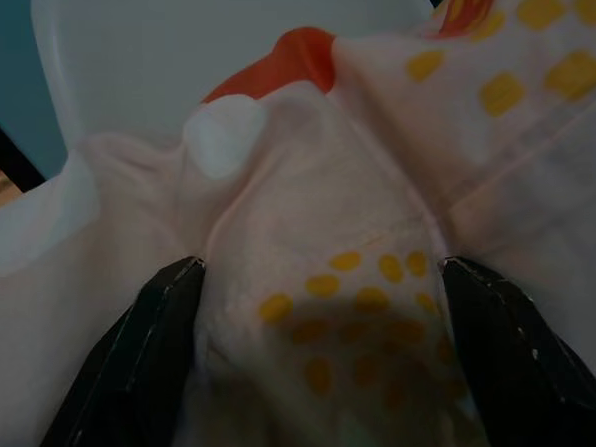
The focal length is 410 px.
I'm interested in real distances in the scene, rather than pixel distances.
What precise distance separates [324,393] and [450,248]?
1.90 inches

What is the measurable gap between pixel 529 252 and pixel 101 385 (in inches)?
3.72

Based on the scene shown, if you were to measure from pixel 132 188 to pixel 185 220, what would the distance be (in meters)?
0.02

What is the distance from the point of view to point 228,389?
0.09m

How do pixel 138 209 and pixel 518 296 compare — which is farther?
pixel 138 209

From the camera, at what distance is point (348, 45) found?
0.355 ft

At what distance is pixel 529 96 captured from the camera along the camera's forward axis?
0.09 metres

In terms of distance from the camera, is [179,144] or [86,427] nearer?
[86,427]

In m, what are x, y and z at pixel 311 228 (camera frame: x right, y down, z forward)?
(0.003, 0.001, 0.100)

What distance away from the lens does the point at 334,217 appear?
10.0 centimetres

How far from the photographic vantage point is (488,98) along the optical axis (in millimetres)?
93

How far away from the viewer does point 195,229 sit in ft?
0.36

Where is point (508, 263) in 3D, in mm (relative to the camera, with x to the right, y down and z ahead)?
(51, 10, 98)

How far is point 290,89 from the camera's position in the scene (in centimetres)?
11.4

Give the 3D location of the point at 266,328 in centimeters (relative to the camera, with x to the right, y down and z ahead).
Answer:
(-0.7, 2.3, 9.0)

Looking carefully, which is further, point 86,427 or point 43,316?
point 43,316

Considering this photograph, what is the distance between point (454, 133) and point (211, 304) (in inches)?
2.76

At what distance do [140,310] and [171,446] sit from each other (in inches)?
1.21

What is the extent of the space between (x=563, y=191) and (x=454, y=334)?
4.0 centimetres

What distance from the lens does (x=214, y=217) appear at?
0.355 ft

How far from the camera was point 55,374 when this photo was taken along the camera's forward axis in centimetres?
8.6
